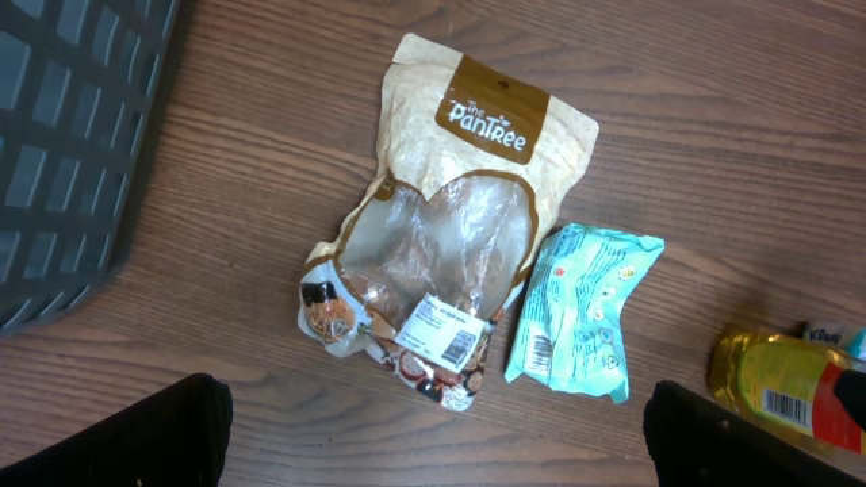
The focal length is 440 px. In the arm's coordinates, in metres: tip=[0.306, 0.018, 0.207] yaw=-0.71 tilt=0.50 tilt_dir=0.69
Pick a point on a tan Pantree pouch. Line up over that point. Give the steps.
Tan Pantree pouch: pixel (410, 284)
Going straight down, the gripper lands at: (404, 309)
Offset right in the picture: about 0.003 m
Offset up in the picture: about 0.016 m
Picture right, in the arm's axes = (cos(yaw), sin(yaw)) = (cos(-0.71), sin(-0.71)) = (0.758, -0.652)
Picture up, in the arm's axes = (-sin(yaw), cos(yaw)) = (0.652, 0.758)
Move = offset right * picture right + offset up * picture up = 0.003 * (0.758, -0.652) + 0.016 * (0.652, 0.758) = (0.013, 0.010) m
Target = tip + move = (0.306, 0.018) + (0.013, 0.010) = (0.319, 0.028) m
Distance to move = sqrt(0.013^2 + 0.010^2) = 0.016 m
Lined up before the move (within 0.02 m)? 0.016 < 0.02, so yes
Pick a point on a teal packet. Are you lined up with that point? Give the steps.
Teal packet: pixel (597, 261)
Going straight down, the gripper lands at: (404, 309)
Offset right in the picture: about 0.125 m
Offset up in the picture: about 0.032 m
Picture right, in the arm's axes = (cos(yaw), sin(yaw)) = (cos(-0.71), sin(-0.71)) = (0.758, -0.652)
Picture up, in the arm's axes = (-sin(yaw), cos(yaw)) = (0.652, 0.758)
Move = offset right * picture right + offset up * picture up = 0.125 * (0.758, -0.652) + 0.032 * (0.652, 0.758) = (0.116, -0.057) m
Target = tip + move = (0.306, 0.018) + (0.116, -0.057) = (0.422, -0.039) m
Distance to move = sqrt(0.116^2 + (-0.057)^2) = 0.129 m
Lined up (within 0.02 m)? 0.129 >= 0.02, so no
